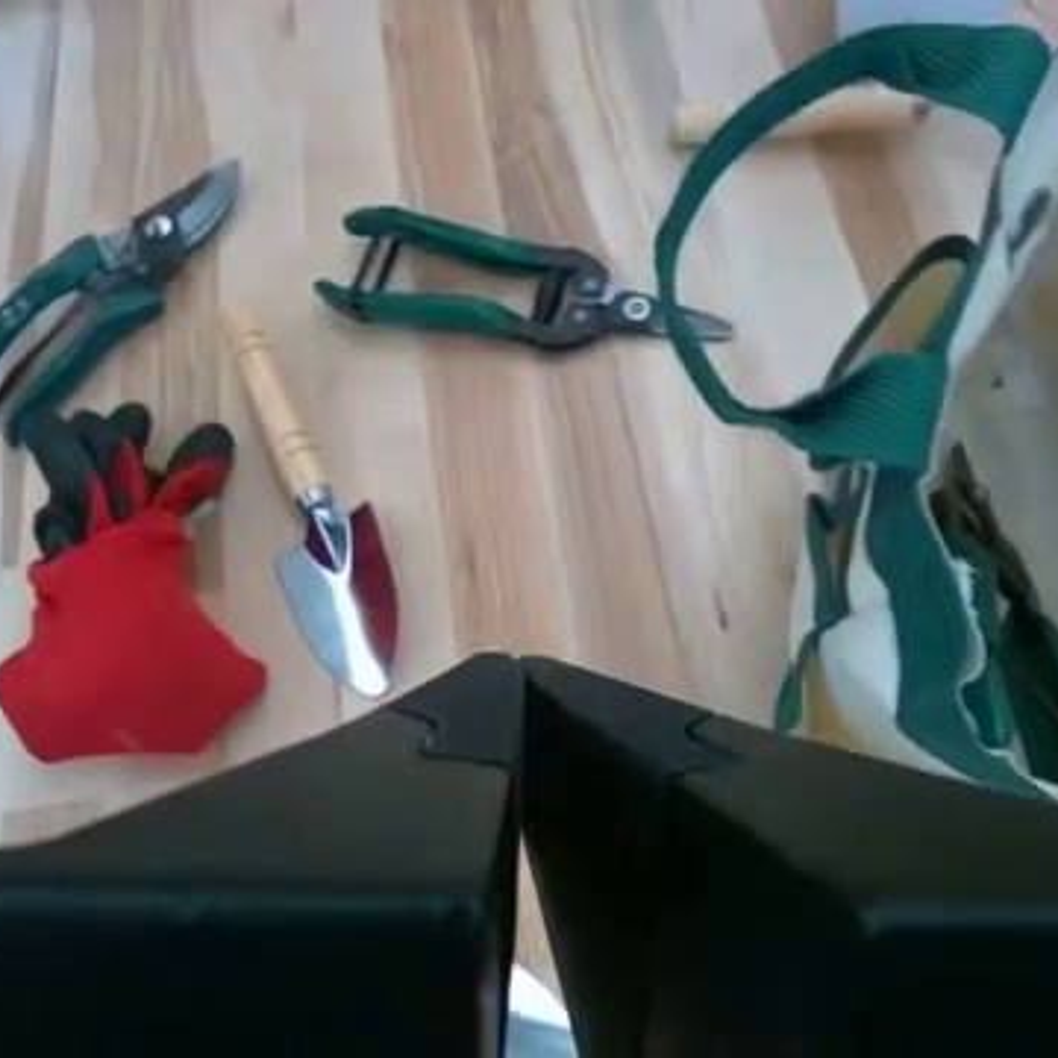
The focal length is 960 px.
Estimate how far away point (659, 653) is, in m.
0.33
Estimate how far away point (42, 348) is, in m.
0.43
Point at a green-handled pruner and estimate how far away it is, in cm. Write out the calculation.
Location: (586, 310)
Opposite edges: (363, 261), (657, 306)
Span in the image = √((657 - 363)² + (306 - 261)²) = 297 px
Real span ≈ 12.8 cm
Depth = focal length · real span / span in the image = 960 · 12.8 / 297 = 41.4 cm
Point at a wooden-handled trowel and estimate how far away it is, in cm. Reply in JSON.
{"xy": [330, 571], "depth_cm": 35.9}
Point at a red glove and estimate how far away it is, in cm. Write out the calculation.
Location: (127, 680)
Opposite edges: (111, 420), (133, 751)
Span in the image = √((133 - 111)² + (751 - 420)²) = 332 px
Real span ≈ 11.8 cm
Depth = focal length · real span / span in the image = 960 · 11.8 / 332 = 34.1 cm
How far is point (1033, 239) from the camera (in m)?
0.24
